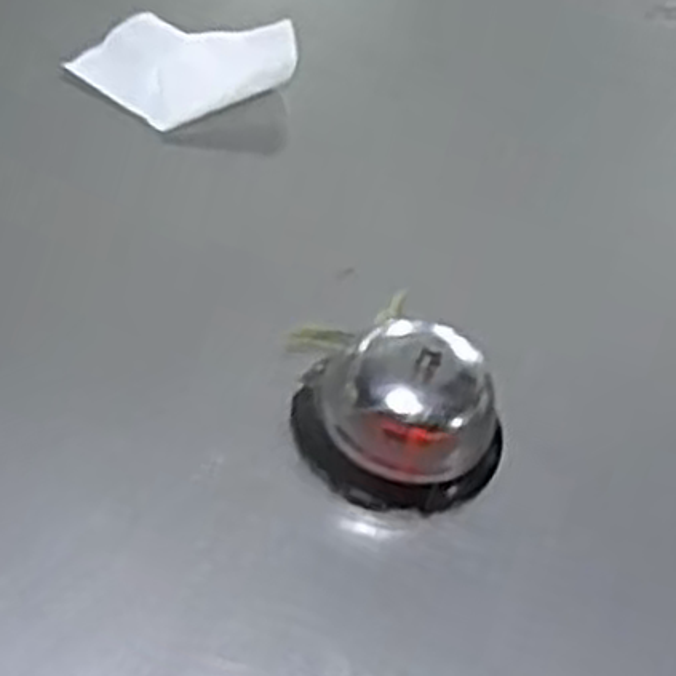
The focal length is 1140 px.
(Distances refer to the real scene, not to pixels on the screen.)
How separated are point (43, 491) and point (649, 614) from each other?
22.3cm

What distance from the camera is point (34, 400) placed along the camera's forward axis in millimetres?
439

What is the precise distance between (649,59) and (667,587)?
1.102ft

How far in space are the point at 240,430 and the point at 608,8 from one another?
0.38 metres

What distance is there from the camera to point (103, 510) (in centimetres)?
41.1

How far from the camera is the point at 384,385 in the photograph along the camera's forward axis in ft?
1.42

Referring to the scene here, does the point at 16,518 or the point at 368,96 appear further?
the point at 368,96

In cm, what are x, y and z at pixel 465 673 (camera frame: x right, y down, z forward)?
(4.4, 11.6, 39.2)

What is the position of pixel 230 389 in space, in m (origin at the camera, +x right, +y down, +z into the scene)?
(-0.044, 0.021, 0.462)

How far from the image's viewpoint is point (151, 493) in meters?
0.42

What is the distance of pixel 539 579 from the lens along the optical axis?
42.1 centimetres

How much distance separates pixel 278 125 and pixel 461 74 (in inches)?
4.37

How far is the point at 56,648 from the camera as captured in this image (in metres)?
0.37

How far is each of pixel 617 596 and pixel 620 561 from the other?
1.5 cm

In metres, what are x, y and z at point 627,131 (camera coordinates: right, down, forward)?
(0.143, -0.102, 0.613)

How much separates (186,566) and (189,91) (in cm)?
27.5

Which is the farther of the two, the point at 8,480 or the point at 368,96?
the point at 368,96

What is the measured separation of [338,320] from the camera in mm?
502

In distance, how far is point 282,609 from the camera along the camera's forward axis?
40.1 cm

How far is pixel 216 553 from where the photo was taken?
411mm
